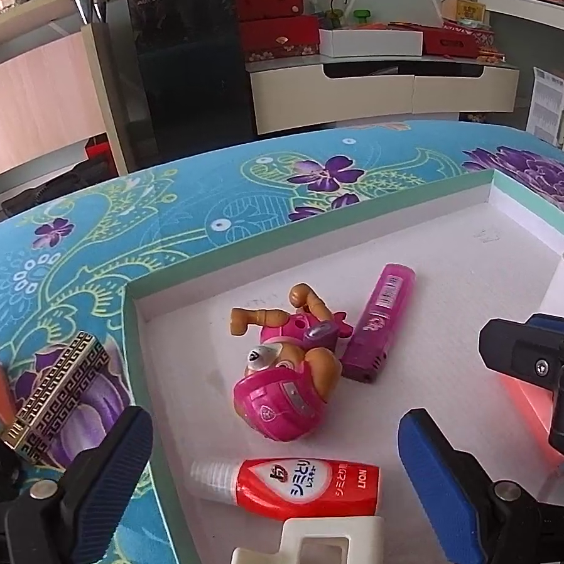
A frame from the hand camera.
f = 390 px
[request] A robot computes the horizontal offset from the patterned gold-black bar to the pink pup toy in image pixels, with x increasing rightward. Is that offset negative or positive?
[reply] positive
[request] Does a tool sliding straight from the patterned gold-black bar to the pink pup toy move toward the image's left edge?
[reply] no
[request] Is it false that the magenta lighter is closer to the camera than the red bottle at 303,485?
[reply] yes
